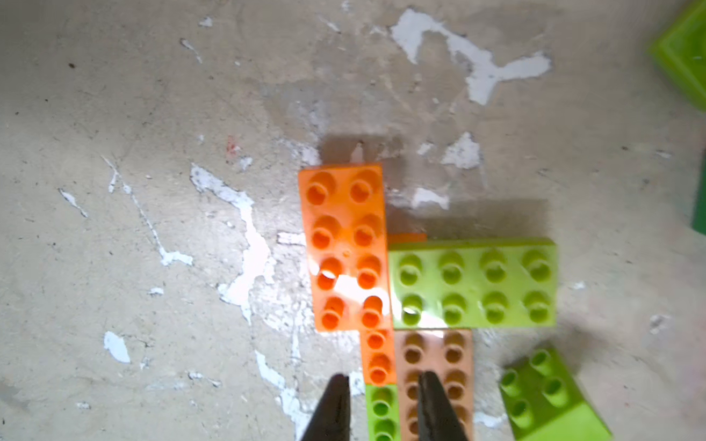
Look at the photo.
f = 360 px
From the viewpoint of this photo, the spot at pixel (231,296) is 18.0 cm away.
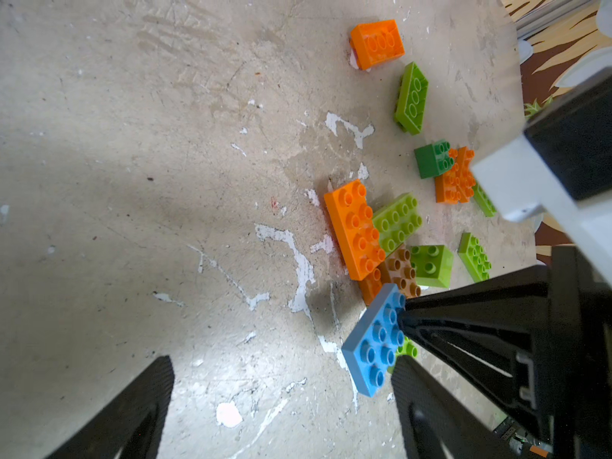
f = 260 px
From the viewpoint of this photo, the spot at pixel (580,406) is 11.4 cm away.
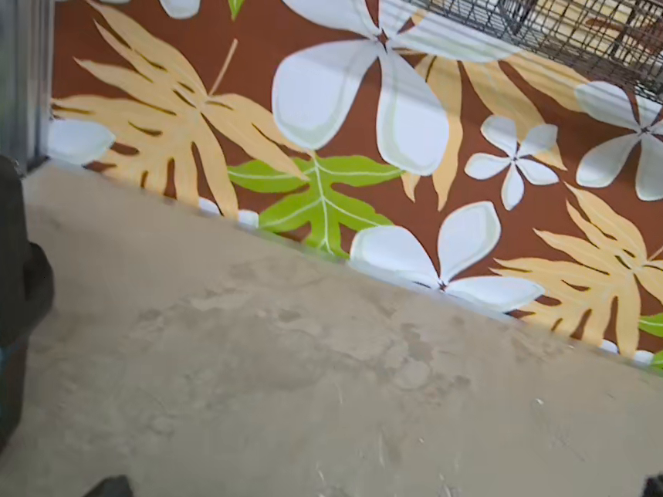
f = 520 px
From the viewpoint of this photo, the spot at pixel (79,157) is 59.3 cm away.
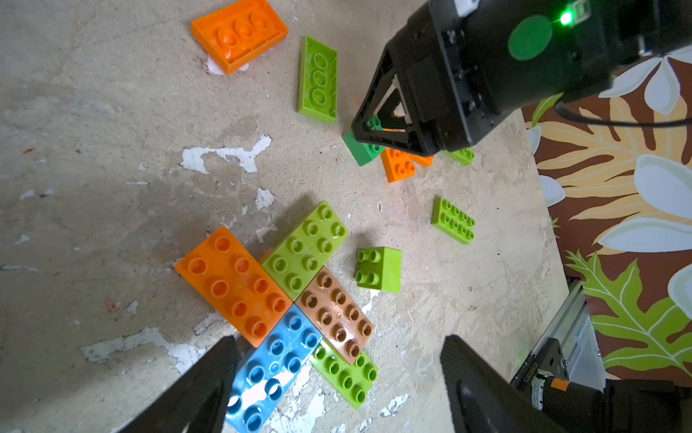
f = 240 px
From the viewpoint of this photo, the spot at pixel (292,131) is 19.8 cm away.
